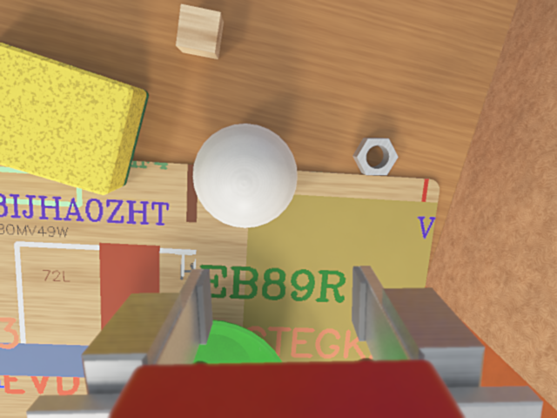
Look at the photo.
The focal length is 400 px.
In camera coordinates, the sponge near <67, 122> has a depth of 24.2 centimeters.
In this image, the depth of the cube near <199, 31> is roughly 25.2 centimeters.
The ball near <244, 175> and the cube near <199, 31> sit about 10.0 centimeters from each other.
The depth of the surface at <207, 206> is 24.6 centimeters.
Of the ball near <244, 175> and the nut near <385, 162>, the one with the larger depth is the nut.
The camera sees the surface at <423, 165> at a depth of 30.3 centimeters.
The Euclidean distance from the surface at <9, 319> to the surface at <207, 206> measures 19.3 centimeters.
